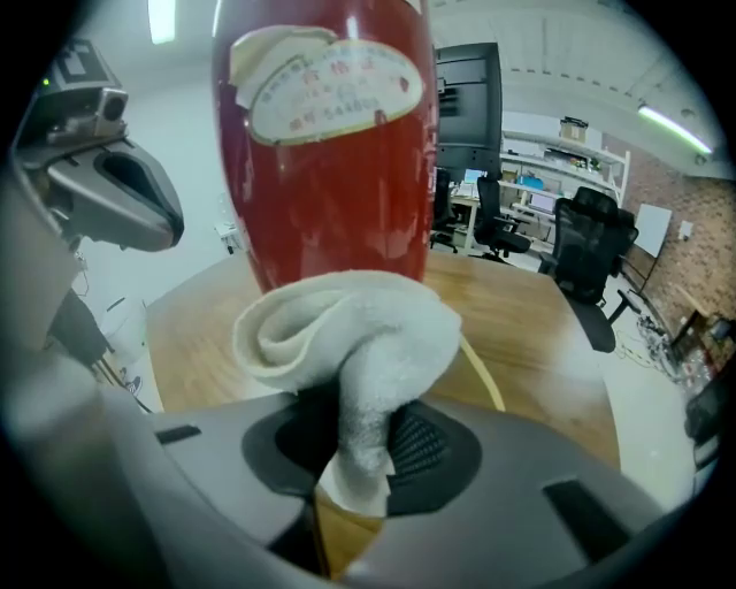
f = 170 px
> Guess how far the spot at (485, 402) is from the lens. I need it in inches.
5.6
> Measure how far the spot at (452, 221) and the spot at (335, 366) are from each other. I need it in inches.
97.4
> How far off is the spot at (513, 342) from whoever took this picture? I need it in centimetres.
19.3
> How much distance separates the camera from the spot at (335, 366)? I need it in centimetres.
8.0
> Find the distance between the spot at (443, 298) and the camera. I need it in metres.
0.279
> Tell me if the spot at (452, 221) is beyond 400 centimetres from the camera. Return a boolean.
false
